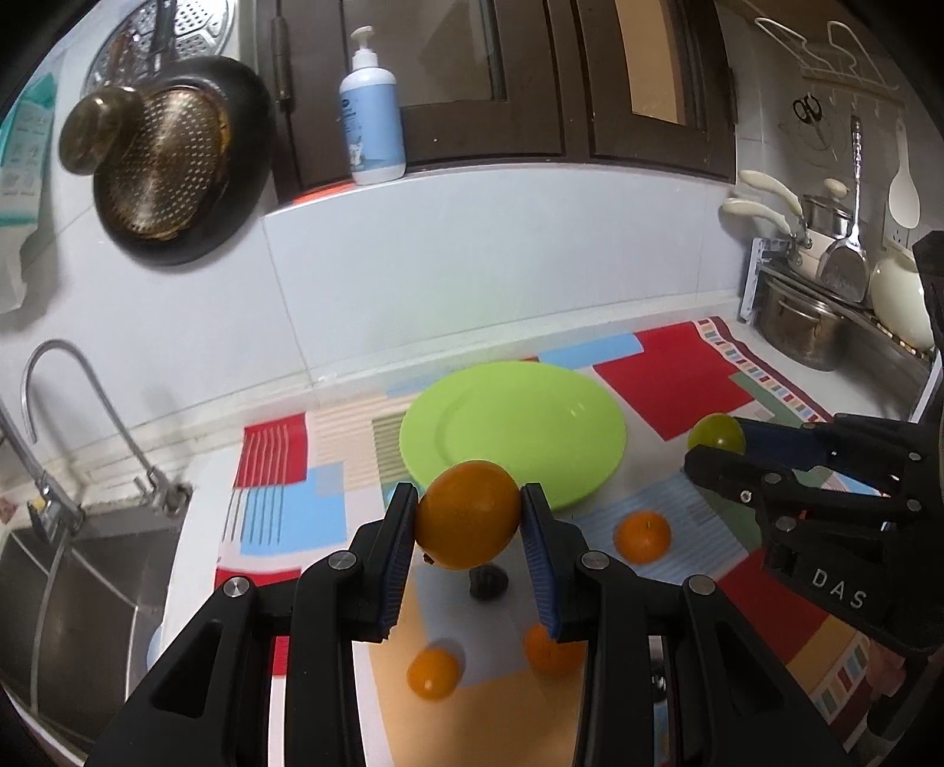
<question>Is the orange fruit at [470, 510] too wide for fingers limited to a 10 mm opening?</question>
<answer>Yes.</answer>
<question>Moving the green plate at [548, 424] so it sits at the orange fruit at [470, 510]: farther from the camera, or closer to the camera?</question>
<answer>closer</answer>
